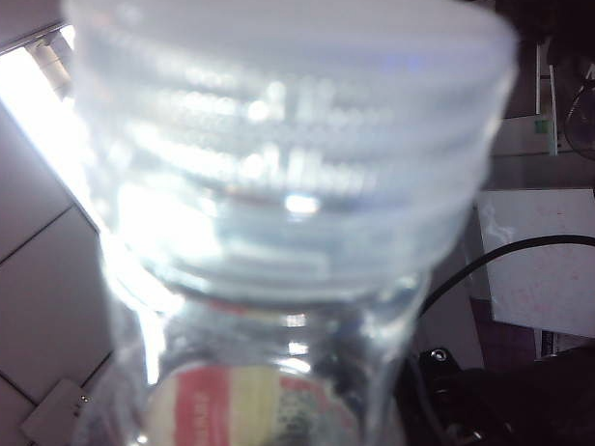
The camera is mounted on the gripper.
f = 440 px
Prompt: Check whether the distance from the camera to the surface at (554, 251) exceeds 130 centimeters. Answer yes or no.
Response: Yes

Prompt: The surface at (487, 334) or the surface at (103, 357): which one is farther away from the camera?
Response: The surface at (487, 334)

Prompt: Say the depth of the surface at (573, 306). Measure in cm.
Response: 254 centimeters

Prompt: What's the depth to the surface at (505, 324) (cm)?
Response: 310 centimeters

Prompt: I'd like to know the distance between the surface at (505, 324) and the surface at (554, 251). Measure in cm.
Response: 88 centimeters

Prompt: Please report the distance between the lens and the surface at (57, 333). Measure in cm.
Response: 160 centimeters

